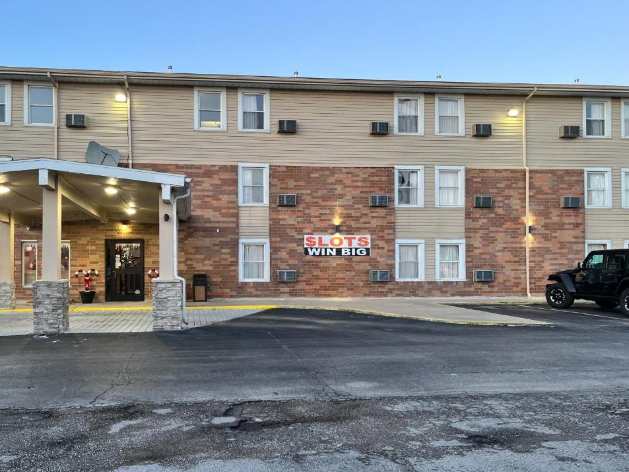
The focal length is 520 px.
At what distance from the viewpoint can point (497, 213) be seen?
19.6m

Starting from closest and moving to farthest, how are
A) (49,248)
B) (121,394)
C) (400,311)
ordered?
(121,394)
(49,248)
(400,311)

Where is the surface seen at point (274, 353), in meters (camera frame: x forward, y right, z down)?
(9.13, -0.69, 2.05)

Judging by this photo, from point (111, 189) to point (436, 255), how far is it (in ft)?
38.5

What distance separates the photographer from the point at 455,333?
1140 centimetres

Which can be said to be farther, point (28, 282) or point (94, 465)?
point (28, 282)

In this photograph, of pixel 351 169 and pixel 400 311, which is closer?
pixel 400 311

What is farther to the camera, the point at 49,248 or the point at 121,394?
the point at 49,248

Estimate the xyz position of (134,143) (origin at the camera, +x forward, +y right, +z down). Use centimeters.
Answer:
(1796, -625, -319)

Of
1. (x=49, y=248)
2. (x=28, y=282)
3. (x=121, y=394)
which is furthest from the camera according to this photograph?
(x=28, y=282)

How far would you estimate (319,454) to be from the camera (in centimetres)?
454

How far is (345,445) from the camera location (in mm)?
4754

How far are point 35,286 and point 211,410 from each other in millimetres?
7522

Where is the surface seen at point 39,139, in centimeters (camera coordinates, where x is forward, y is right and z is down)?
(1750, -931, -325)

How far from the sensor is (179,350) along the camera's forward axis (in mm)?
9387

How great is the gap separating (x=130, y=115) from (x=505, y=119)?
13752mm

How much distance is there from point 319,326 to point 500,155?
1127 centimetres

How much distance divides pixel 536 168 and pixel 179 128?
43.7 feet

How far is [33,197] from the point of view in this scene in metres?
13.8

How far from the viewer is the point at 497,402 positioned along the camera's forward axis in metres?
6.19

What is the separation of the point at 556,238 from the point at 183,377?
16.7 metres

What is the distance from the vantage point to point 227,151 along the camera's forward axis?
60.2 ft

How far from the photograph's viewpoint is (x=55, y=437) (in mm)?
4919
